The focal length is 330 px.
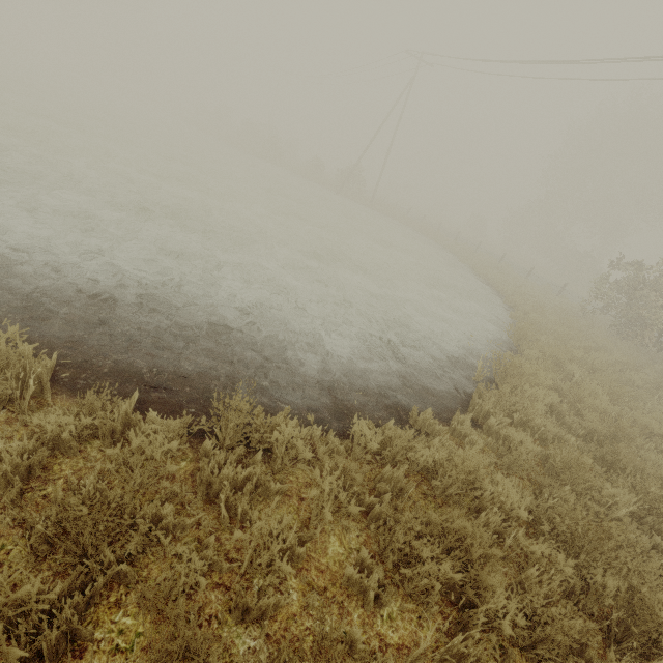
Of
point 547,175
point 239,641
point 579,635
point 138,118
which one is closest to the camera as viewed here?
point 239,641

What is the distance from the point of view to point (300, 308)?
23.3 ft

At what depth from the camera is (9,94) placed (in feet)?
59.2

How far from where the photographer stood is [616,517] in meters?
4.19

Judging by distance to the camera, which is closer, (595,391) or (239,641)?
(239,641)

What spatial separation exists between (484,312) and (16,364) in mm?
12829

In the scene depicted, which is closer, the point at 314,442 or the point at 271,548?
the point at 271,548

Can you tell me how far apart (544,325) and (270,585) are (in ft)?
42.4

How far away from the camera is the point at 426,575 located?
102 inches

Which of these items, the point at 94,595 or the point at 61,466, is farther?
the point at 61,466

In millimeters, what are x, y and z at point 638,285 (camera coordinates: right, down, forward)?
(13305, -1997, 14359)

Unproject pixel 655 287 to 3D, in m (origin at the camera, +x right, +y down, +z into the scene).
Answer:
(13.83, -1.88, 14.16)

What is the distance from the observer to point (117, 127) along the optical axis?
69.7 ft

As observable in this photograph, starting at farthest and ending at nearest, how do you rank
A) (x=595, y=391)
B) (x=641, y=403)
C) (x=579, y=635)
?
(x=641, y=403)
(x=595, y=391)
(x=579, y=635)

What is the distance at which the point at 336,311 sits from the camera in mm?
7688

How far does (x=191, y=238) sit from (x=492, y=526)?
27.9 feet

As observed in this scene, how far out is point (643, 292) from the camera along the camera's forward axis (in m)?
14.3

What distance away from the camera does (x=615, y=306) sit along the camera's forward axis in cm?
1468

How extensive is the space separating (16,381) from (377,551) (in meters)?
3.49

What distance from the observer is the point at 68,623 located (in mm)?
1773

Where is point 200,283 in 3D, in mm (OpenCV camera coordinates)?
(-2548, -937, 6445)

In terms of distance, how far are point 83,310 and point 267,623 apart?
14.1 ft
